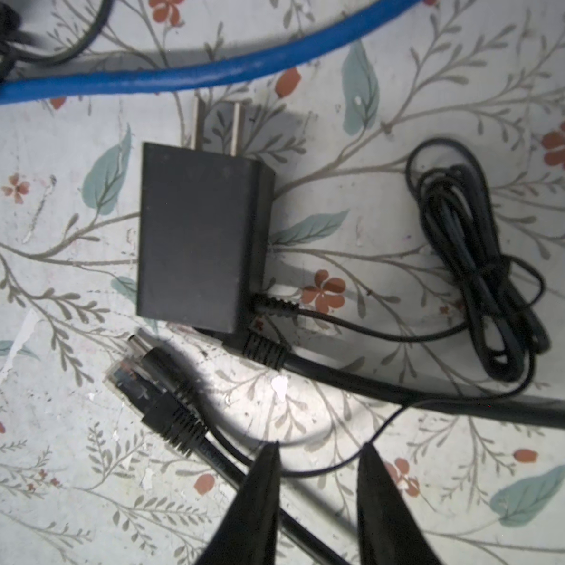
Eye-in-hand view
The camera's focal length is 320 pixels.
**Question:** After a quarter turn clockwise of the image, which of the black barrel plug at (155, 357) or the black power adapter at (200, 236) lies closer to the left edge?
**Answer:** the black barrel plug

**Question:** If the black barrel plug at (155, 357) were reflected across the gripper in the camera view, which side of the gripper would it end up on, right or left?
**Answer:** right

